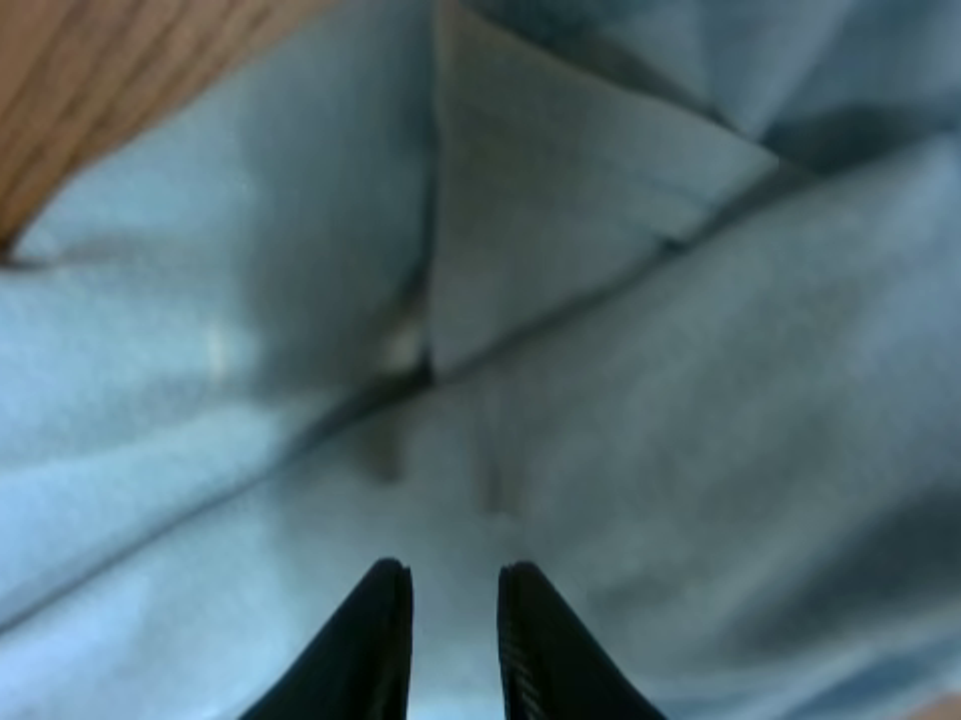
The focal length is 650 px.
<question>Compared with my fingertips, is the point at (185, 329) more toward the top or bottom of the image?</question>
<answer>top</answer>
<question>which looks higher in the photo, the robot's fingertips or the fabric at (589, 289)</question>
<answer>the fabric at (589, 289)</answer>
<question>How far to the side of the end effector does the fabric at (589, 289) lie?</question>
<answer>right by 2.3 centimeters</answer>
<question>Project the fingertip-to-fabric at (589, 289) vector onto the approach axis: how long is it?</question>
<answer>~3.5 centimeters</answer>
